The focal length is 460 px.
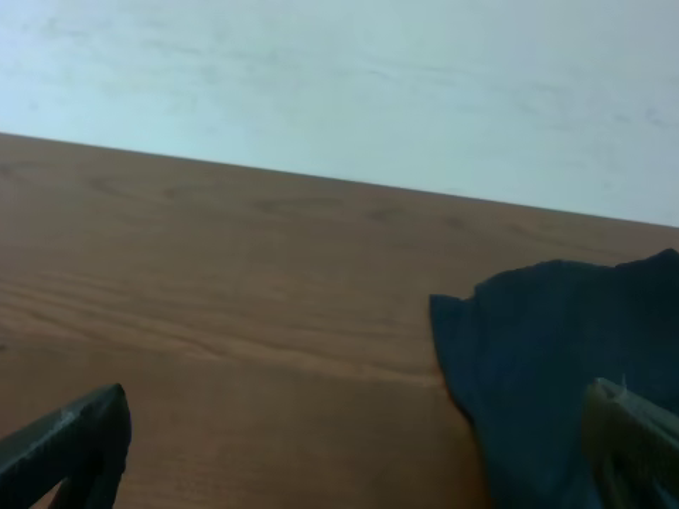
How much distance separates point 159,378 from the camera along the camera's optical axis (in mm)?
306

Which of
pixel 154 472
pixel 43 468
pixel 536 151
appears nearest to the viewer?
pixel 43 468

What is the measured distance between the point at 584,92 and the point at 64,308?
561 millimetres

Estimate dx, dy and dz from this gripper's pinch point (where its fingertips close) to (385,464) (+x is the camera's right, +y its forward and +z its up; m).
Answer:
(0.025, 0.174, -0.089)

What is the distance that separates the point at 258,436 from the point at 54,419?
0.216 m

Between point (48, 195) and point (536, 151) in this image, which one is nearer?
point (48, 195)

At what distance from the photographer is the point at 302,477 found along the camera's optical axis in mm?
257

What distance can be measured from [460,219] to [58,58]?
1.746 ft

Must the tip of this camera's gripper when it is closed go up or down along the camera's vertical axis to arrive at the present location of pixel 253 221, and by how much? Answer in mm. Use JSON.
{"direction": "up", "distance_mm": 70}

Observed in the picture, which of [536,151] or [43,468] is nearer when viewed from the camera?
[43,468]

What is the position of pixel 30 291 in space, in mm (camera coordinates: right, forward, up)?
(-242, 364, -29)

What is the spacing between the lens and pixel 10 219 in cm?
44.9

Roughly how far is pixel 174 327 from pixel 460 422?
0.710ft

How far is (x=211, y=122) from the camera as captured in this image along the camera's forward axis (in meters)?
0.587

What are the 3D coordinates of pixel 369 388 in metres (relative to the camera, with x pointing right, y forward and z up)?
(0.021, 0.317, -0.092)

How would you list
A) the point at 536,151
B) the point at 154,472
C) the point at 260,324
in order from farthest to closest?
1. the point at 536,151
2. the point at 260,324
3. the point at 154,472

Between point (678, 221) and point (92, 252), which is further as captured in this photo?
point (678, 221)

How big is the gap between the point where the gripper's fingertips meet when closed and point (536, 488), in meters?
0.204

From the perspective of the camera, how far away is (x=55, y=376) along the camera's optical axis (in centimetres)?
29.8

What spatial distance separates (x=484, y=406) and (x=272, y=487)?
0.137 meters

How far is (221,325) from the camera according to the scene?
355 millimetres

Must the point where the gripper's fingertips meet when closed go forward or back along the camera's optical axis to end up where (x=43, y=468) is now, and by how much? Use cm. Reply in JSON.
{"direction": "back", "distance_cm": 2.4}

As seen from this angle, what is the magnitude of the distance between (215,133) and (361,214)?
0.222 metres

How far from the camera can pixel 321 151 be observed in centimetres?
58.7

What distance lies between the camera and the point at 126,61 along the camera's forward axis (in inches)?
22.08

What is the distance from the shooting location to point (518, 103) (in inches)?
20.74

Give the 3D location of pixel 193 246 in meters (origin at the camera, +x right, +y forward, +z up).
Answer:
(-0.139, 0.441, 0.007)
